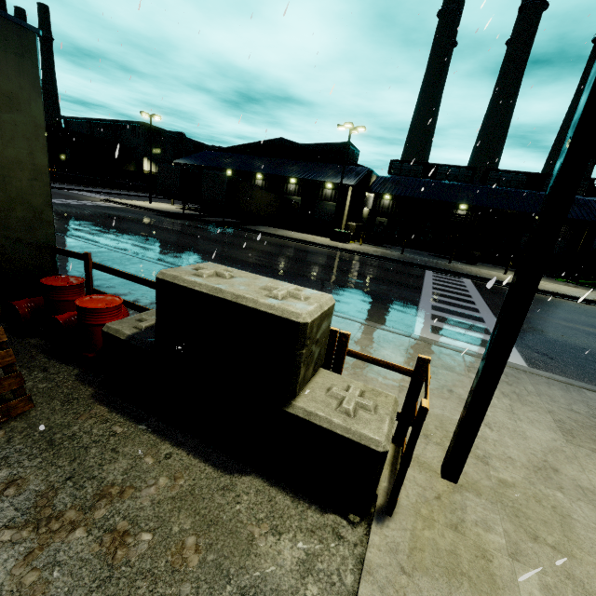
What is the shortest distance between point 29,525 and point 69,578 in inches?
26.1

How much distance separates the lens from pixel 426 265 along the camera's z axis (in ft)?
70.8

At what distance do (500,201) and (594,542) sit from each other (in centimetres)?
3654

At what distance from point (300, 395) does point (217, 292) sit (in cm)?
144

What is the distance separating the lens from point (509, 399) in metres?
5.53

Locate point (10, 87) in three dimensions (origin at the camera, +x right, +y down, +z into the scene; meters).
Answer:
(-4.78, -3.51, 4.96)

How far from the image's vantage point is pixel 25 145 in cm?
532

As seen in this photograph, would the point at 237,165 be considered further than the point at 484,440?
Yes

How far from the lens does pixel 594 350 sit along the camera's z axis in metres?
9.85

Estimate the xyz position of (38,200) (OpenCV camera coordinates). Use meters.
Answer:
(-4.96, -1.86, 5.70)

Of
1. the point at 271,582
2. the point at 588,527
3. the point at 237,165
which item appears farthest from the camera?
the point at 237,165

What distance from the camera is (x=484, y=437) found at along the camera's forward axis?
438 centimetres

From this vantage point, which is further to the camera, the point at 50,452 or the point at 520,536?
the point at 50,452

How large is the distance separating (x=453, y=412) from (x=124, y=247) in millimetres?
14263

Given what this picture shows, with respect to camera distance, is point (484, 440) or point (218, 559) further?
point (484, 440)

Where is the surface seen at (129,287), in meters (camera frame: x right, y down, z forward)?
(-4.53, -0.29, 8.04)

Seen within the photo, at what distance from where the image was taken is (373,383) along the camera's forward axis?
17.5 ft

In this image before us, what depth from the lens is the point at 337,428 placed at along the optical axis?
9.62 feet

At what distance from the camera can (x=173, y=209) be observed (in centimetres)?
3491

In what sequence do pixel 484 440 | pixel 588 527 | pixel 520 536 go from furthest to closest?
pixel 484 440 > pixel 588 527 > pixel 520 536

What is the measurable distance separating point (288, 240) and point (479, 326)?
56.9 ft

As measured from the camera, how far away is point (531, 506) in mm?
3367

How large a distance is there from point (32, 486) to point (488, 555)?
4.38 m
